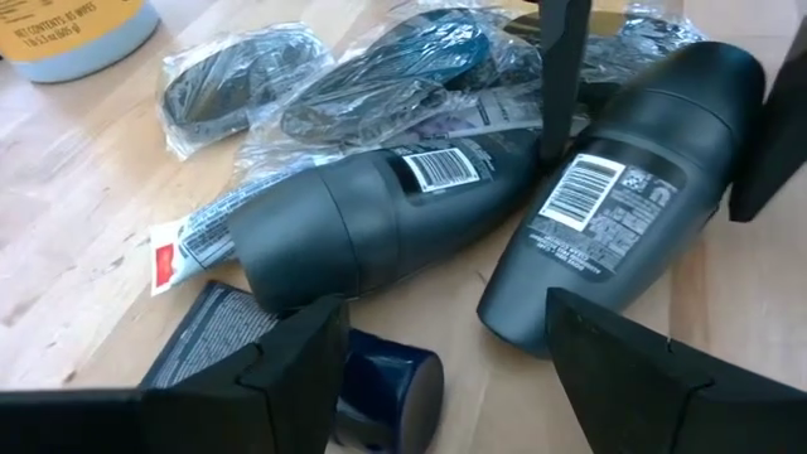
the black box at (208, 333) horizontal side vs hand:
Left
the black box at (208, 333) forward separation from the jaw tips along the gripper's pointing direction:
2.0 centimetres
